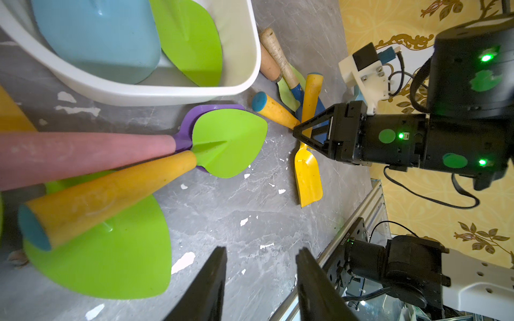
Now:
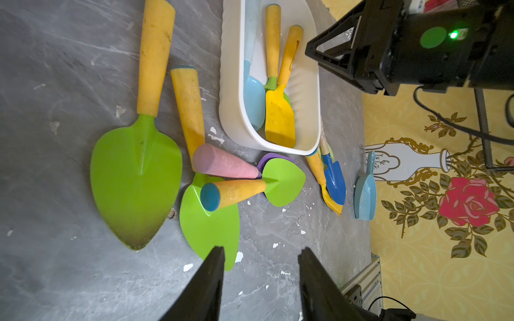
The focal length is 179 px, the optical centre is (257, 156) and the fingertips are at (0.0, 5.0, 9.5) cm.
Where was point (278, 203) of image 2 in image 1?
[229, 173]
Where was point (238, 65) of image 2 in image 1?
out of view
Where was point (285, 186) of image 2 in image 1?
[239, 145]
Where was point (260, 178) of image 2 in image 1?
[187, 148]
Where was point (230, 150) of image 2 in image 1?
[118, 122]
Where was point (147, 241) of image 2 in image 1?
out of view
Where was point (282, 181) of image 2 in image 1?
[232, 140]
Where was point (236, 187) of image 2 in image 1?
[104, 188]
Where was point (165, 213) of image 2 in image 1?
out of view
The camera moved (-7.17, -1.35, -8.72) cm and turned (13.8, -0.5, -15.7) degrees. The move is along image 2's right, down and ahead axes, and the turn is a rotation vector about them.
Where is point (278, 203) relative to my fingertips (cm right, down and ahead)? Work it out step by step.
Same point in image 1: (229, 173)
Lens distortion: small
Without the rotation = (229, 173) rotated by (-13.8, 0.5, 15.7) degrees = (219, 209)
Disparity in x = 219 − 278 = -59 px
Pixels from centre = 219 − 257 = -38 px
Depth = (focal length × move right − pixels from centre × move ahead) / disparity = (179 × (-7.17) − (-38) × (-8.72)) / (-59) = (-1283.43 − 331.36) / (-59) = -1614.79 / (-59) = 27.4 cm
Right of the camera ≈ 3.3 cm
Down from the camera ≈ 6.7 cm
Offset = (right, down, depth) − fingertips = (3.3, 6.7, 27.4) − (0.0, 5.0, 9.5) = (3.3, 1.7, 17.9) cm
Between the fingers? no
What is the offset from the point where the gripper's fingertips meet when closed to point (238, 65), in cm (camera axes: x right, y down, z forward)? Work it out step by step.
Same point in image 1: out of view, so can't triangulate
Depth ≈ 18.6 cm
Right of the camera ≈ -1.9 cm
Down from the camera ≈ -8.8 cm
Offset = (right, down, depth) − fingertips = (-1.9, -8.8, 18.6) − (0.0, 5.0, 9.5) = (-1.9, -13.8, 9.1) cm
Between the fingers? no
